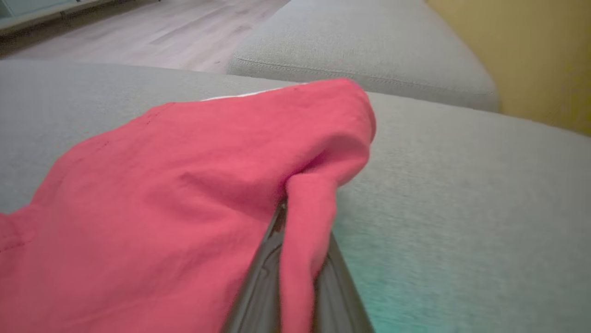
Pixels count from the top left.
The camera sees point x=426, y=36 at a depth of 20.8 inches.
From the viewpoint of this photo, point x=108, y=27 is 65.5 inches away.
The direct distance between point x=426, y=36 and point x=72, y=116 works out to 26.7 inches.
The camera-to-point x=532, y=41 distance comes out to 15.5 inches.
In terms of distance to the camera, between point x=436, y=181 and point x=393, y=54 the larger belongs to point x=393, y=54.
